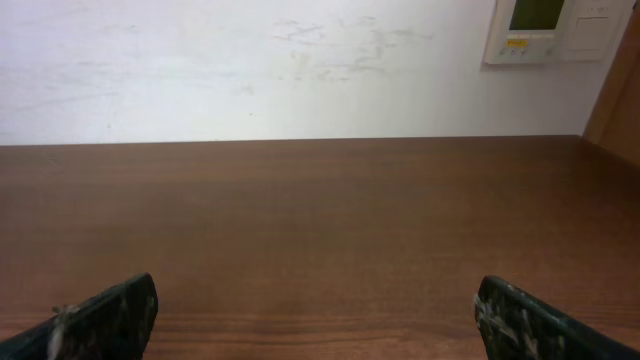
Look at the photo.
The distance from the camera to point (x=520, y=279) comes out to thirty-two centimetres.
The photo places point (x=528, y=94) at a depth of sixty centimetres.
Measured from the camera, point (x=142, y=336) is nine centimetres away.
